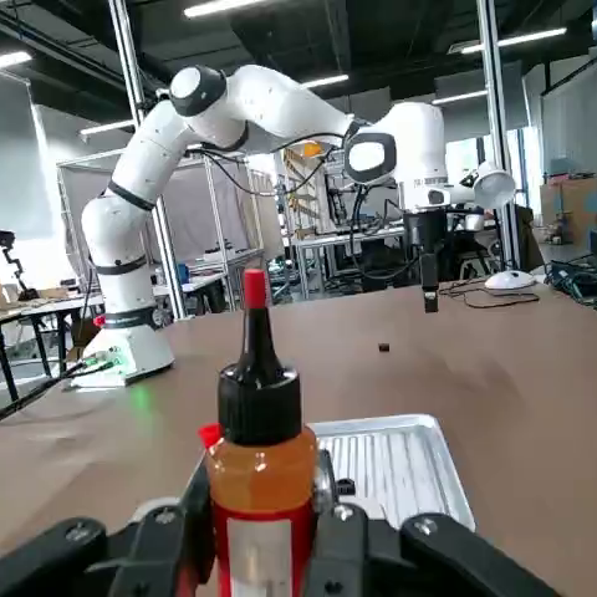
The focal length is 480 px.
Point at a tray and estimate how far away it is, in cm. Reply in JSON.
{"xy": [396, 457], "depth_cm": 55.5}
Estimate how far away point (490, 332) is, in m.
0.980
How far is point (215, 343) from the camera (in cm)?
126.8
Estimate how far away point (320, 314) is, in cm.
142.9
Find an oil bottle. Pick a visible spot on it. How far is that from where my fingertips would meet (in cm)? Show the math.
Where the fingertips would meet: pixel (270, 469), depth ~ 15.6 cm
Oil bottle: pixel (263, 459), depth ~ 11.4 cm
Ahead = object depth - fingertip depth = 11.4 - 15.6 = -4.2 cm
Right of the fingertips ~ 0.1 cm
Down from the fingertips ~ -1.7 cm
Total distance = sqrt(ahead**2 + right**2 + down**2) = sqrt((-4.2)**2 + 0.1**2 + (-1.7)**2) = 4.5 cm
